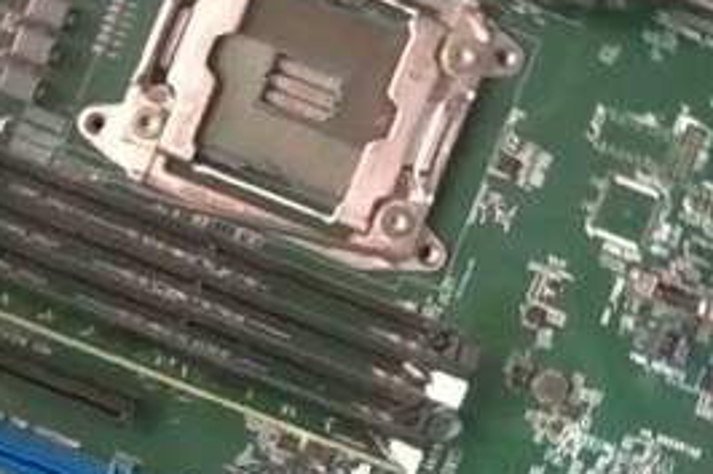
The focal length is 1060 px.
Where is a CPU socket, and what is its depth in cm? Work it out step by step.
Location: (306, 81)
Edge pixels: (151, 35), (452, 148)
Span in the image = √((452 - 151)² + (148 - 35)²) = 322 px
Actual span ≈ 8.3 cm
Distance = focal length · actual span / span in the image = 1060 · 8.3 / 322 = 27.3 cm
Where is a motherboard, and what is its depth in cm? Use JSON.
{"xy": [194, 113], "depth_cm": 27.2}
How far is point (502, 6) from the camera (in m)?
0.28
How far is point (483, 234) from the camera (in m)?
0.28
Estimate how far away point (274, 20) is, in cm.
27.7
